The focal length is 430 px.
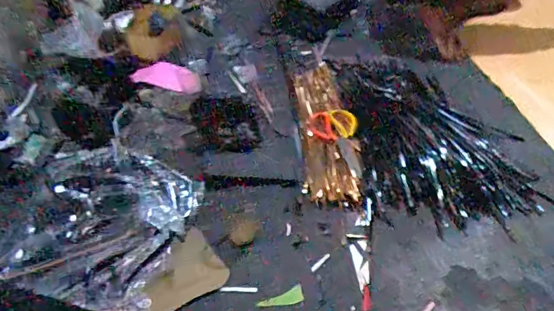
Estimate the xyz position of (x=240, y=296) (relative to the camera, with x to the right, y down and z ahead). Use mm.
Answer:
(-59, 236, 723)

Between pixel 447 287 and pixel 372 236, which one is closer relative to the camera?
pixel 447 287

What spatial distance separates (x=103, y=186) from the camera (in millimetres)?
819

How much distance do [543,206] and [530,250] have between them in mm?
114

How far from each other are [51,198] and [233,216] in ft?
1.02

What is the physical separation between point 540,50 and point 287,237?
956 millimetres

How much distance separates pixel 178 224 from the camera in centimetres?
79.8

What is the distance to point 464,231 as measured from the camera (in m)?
0.74

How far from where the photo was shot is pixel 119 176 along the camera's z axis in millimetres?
819

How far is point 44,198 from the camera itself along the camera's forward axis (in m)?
0.81

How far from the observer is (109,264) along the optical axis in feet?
2.51

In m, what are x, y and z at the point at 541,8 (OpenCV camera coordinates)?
(0.729, -0.406, 1.131)

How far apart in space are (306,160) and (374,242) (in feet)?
0.75

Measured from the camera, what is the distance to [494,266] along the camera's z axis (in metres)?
0.69

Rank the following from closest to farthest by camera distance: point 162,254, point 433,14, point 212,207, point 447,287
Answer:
1. point 447,287
2. point 162,254
3. point 212,207
4. point 433,14

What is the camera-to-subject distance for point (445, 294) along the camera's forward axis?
673 millimetres

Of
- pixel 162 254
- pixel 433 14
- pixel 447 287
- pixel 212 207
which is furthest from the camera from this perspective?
pixel 433 14

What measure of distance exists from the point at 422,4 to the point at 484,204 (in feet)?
2.10

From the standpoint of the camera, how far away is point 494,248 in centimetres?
70.8

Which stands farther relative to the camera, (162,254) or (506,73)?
(506,73)

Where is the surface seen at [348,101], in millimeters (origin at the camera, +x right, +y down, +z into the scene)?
(187, -138, 1107)

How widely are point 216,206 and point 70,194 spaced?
0.25 metres
